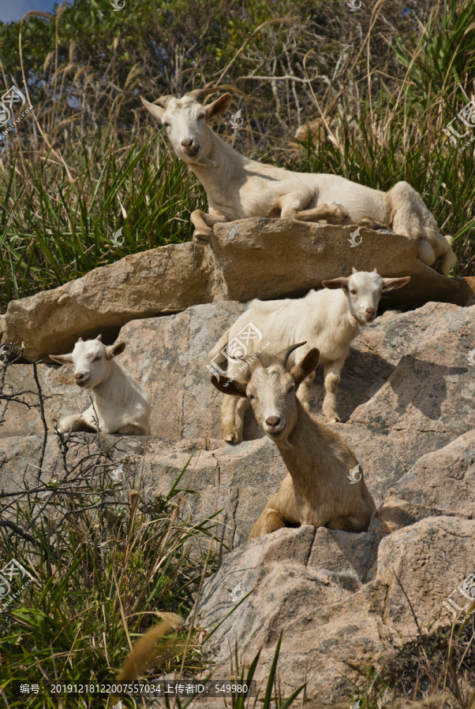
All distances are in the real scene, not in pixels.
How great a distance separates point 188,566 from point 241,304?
5.20 m

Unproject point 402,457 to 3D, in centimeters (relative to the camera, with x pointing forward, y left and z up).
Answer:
(1216, -138, -86)

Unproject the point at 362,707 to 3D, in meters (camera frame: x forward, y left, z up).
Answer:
(7.02, -0.60, -1.70)

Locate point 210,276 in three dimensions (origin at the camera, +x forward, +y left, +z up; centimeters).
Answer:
(1541, 29, 83)

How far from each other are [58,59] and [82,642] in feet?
75.0

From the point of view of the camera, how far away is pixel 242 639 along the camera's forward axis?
27.0 ft

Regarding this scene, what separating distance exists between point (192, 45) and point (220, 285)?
49.1ft

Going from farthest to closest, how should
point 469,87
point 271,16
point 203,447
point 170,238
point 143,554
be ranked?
point 271,16 → point 469,87 → point 170,238 → point 203,447 → point 143,554

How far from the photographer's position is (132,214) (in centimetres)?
1734

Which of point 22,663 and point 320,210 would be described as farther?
point 320,210

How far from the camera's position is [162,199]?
17.7 m

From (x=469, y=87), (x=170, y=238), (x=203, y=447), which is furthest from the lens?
(x=469, y=87)

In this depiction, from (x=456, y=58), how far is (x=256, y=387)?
1250 cm

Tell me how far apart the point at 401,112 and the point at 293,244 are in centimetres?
740

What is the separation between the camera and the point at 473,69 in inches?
829

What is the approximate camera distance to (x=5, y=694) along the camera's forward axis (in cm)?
777

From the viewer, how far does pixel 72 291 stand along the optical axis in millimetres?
15750

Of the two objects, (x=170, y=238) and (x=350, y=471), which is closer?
(x=350, y=471)

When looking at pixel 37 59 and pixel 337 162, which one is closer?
pixel 337 162

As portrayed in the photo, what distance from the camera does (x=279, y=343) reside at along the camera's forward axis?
13523 millimetres

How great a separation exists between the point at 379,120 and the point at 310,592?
14.3 metres

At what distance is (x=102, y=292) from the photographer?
51.4 ft

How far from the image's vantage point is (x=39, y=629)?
8.35 m
